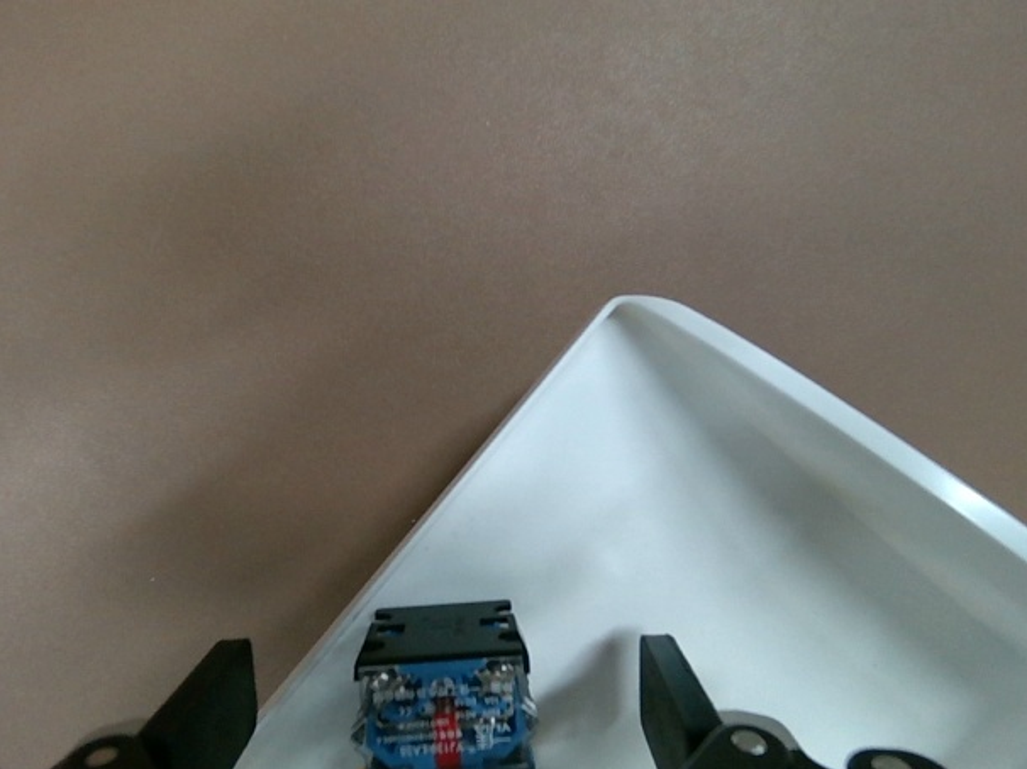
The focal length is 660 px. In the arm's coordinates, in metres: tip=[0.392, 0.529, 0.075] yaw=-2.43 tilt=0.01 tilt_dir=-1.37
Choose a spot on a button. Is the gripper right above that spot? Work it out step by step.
Button: pixel (446, 688)
Spot straight below the gripper: (447, 647)
Gap right in the picture ~ 0.001 m
Gap up in the picture ~ 0.007 m, after correcting for the viewing angle (in raw pixels, the point is below the landing spot)
Picture right, in the arm's axes = (cos(yaw), sin(yaw)) = (cos(-2.43), sin(-2.43)) = (-0.757, -0.653)
Picture up, in the arm's axes = (-sin(yaw), cos(yaw)) = (0.653, -0.757)
Move = gap right * picture right + gap up * picture up = 0.001 * (-0.757, -0.653) + 0.007 * (0.653, -0.757) = (0.004, -0.006) m
Goal = tip + move = (0.392, 0.529) + (0.004, -0.006) = (0.396, 0.523) m
Length of the move = sqrt(0.004**2 + (-0.006)**2) = 0.007 m
Lined up (within 0.02 m)? 0.007 < 0.02, so yes
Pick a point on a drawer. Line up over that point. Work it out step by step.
Drawer: pixel (758, 559)
Spot straight below the gripper: (447, 647)
Gap right in the picture ~ 0.082 m
Gap up in the picture ~ 0.017 m
Picture right, in the arm's axes = (cos(yaw), sin(yaw)) = (cos(-2.43), sin(-2.43)) = (-0.757, -0.653)
Picture up, in the arm's axes = (-sin(yaw), cos(yaw)) = (0.653, -0.757)
Move = gap right * picture right + gap up * picture up = 0.082 * (-0.757, -0.653) + 0.017 * (0.653, -0.757) = (-0.051, -0.066) m
Goal = tip + move = (0.392, 0.529) + (-0.051, -0.066) = (0.341, 0.463) m
Length of the move = sqrt((-0.051)**2 + (-0.066)**2) = 0.083 m
Already lined up (within 0.02 m)? 0.083 >= 0.02, so no
